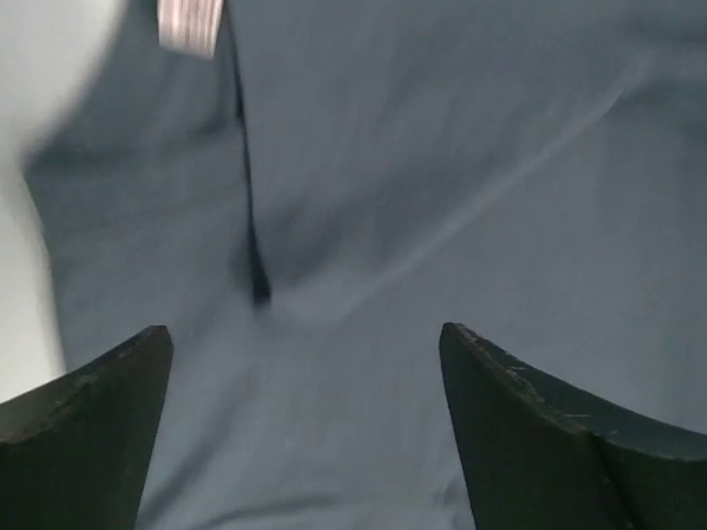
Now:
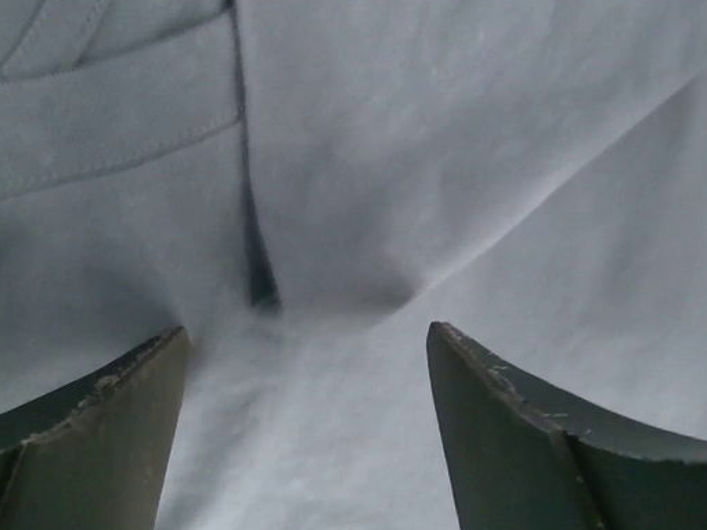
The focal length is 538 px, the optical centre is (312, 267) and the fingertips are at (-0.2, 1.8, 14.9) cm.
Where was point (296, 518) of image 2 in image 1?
[288, 470]
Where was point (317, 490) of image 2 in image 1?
[304, 447]
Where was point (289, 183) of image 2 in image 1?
[279, 224]
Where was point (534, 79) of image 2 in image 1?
[437, 154]
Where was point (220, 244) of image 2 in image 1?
[233, 262]
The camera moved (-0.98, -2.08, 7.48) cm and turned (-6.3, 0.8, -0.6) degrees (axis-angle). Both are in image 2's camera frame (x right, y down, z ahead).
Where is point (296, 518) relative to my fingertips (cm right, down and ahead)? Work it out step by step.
Match in image 1: (288, 470)
Lens distortion: small
Corrected for the turn = (288, 470) rotated by (6.3, -0.8, 0.6) degrees = (280, 405)
Shift in y = 405 - 518 = -113 px
Pixels from centre = 405 - 267 = 138 px
Depth = (focal length * move down - pixels from centre * move ahead) / shift = (538 * (-2.08) - 138 * 7.48) / (-113) = (-1119.04 - 1032.24) / (-113) = -2151.28 / (-113) = 19.0 cm
Right of the camera = (x - centre x) * depth / focal length = (296 - 312) * 19.0 / 538 = -0.6 cm
Down from the camera = (y - centre y) * depth / focal length = (518 - 267) * 19.0 / 538 = 8.9 cm
From the fingertips = (right, down, depth) - fingertips = (-0.6, 8.9, 19.0) - (-0.2, 1.8, 14.9) = (-0.4, 7.1, 4.1) cm
If I closed now, would that point be between the fingertips? no
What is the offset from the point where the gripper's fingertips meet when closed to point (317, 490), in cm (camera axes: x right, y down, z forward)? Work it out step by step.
Match in image 1: (304, 447)
Lens distortion: small
Corrected for the turn = (304, 447) rotated by (6.3, -0.8, 0.6) degrees = (295, 383)
Shift in y = 383 - 490 = -107 px
Pixels from centre = 383 - 267 = 116 px
Depth = (focal length * move down - pixels from centre * move ahead) / shift = (538 * (-2.08) - 116 * 7.48) / (-107) = (-1119.04 - 867.68) / (-107) = -1986.72 / (-107) = 18.6 cm
Right of the camera = (x - centre x) * depth / focal length = (317 - 312) * 18.6 / 538 = 0.2 cm
Down from the camera = (y - centre y) * depth / focal length = (490 - 267) * 18.6 / 538 = 7.7 cm
From the fingertips = (right, down, depth) - fingertips = (0.2, 7.7, 18.6) - (-0.2, 1.8, 14.9) = (0.4, 5.9, 3.7) cm
If I closed now, would that point be between the fingertips? no
